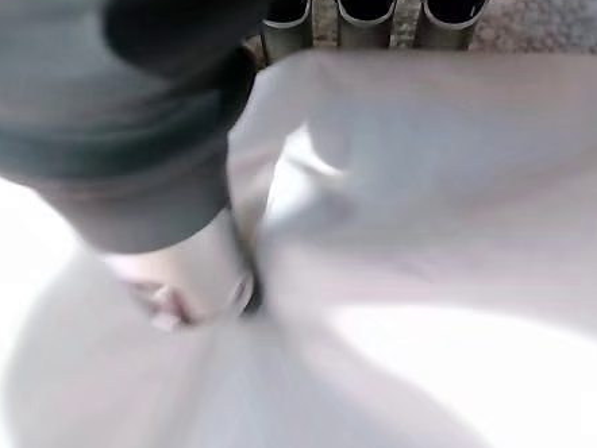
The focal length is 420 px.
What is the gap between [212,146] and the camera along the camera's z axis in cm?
7.5

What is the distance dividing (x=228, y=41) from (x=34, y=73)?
2.6cm

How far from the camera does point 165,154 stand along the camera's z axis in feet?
0.226

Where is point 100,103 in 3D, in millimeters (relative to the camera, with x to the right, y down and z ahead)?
(-27, -16, 58)

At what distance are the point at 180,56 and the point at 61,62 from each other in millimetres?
14

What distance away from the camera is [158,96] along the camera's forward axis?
2.34 inches

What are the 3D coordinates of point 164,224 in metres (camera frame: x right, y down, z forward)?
(-0.026, 0.000, 0.082)

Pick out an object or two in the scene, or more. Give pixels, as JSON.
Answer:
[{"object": "white cloth", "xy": [497, 184]}]

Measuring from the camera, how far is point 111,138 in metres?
0.065

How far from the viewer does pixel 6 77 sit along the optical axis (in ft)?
0.175

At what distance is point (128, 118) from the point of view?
62 millimetres

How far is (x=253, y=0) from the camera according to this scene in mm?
63

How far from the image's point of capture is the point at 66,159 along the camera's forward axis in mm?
66
